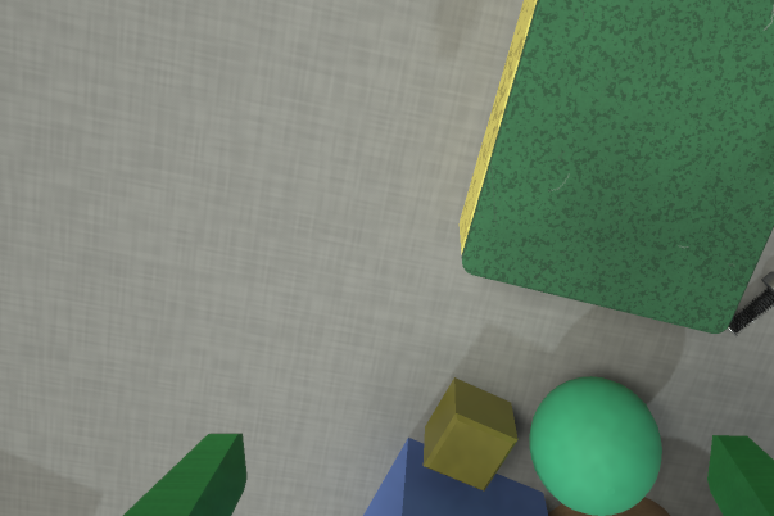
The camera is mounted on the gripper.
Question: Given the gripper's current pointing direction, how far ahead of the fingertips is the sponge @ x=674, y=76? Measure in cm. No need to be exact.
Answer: approx. 5 cm

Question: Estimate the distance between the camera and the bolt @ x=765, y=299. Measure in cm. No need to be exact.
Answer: approx. 19 cm

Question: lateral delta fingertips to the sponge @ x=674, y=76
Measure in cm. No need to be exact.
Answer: 5 cm to the right

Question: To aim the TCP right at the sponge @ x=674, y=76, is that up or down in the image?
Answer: up

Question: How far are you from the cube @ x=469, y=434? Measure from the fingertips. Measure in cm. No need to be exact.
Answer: approx. 7 cm

